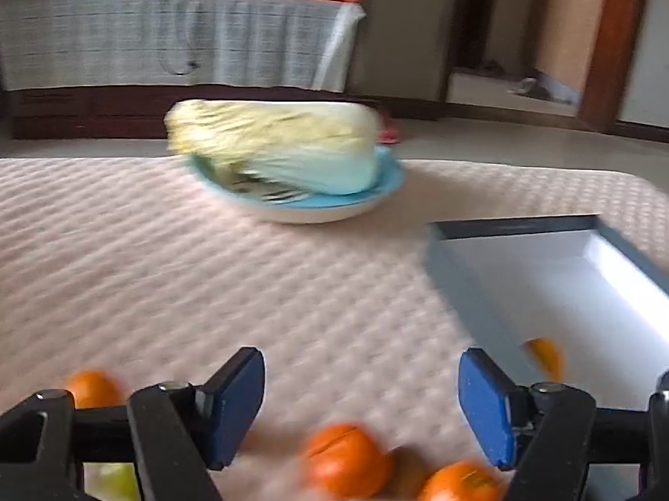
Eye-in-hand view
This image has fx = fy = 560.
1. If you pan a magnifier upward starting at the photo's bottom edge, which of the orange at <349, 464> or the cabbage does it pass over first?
The orange
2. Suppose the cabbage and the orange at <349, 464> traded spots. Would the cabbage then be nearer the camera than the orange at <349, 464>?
Yes
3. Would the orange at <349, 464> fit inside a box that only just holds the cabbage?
Yes
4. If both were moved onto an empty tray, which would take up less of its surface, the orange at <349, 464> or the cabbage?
The orange
